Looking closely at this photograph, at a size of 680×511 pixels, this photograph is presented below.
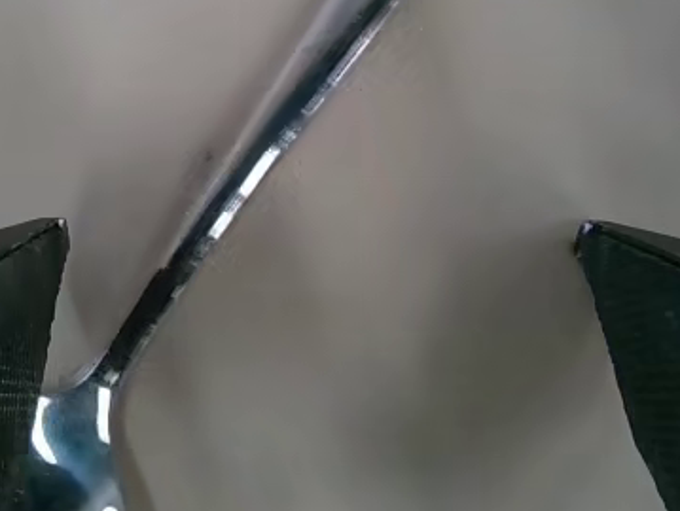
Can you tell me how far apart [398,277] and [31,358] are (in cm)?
4.8

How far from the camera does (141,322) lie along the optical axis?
0.334 feet

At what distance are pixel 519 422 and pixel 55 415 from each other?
6.2 centimetres

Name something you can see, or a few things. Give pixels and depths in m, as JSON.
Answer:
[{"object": "spoon", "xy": [336, 50], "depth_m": 0.100}]

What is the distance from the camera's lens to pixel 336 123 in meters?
0.101

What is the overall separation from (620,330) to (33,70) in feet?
0.273

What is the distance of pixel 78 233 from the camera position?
10.1cm

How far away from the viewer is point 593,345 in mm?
106

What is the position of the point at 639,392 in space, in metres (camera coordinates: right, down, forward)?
(0.034, 0.016, 0.094)

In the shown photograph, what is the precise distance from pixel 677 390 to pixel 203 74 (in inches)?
2.64

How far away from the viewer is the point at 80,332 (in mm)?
102

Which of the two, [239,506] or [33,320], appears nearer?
[33,320]

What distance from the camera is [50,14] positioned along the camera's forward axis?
99mm

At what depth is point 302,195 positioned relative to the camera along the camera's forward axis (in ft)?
0.333

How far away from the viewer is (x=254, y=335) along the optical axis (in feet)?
0.339

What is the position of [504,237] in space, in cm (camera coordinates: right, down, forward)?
(2.2, -0.3, 10.5)
